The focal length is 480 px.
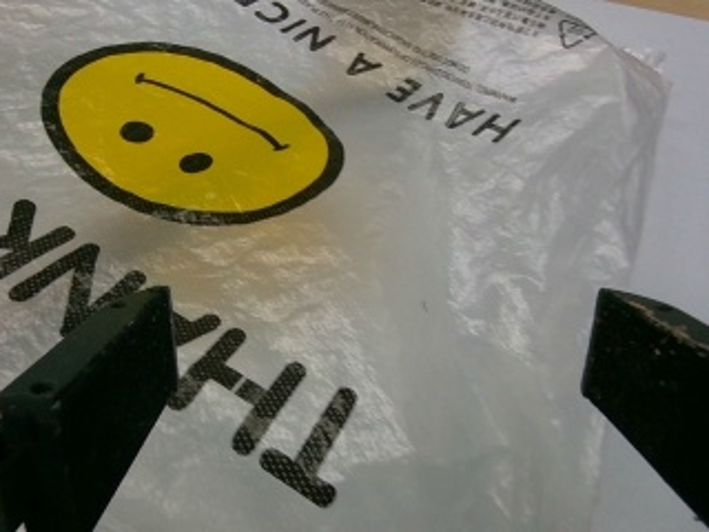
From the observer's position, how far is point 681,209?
0.695ft

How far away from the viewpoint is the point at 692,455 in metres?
0.077

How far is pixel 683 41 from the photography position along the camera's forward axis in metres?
0.290

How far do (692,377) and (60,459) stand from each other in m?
0.089

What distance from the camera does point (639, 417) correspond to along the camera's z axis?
0.087 metres

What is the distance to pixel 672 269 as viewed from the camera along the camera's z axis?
19.3 centimetres

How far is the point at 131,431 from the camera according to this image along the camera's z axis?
7.0 cm

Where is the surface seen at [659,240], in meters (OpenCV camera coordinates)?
(0.124, -0.010, 0.202)

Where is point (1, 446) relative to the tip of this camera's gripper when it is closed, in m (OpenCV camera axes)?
(-0.044, 0.015, -0.059)

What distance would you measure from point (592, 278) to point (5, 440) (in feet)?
0.615

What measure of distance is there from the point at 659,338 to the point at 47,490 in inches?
3.58

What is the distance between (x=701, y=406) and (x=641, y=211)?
0.521 ft

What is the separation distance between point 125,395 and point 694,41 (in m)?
0.355

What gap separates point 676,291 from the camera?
18.7 centimetres

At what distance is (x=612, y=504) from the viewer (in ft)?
0.474

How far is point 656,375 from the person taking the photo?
0.082 meters

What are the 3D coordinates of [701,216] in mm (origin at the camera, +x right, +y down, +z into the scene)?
(146, -21, 210)

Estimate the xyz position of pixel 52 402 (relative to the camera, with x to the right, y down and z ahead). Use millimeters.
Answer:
(-34, 16, 53)
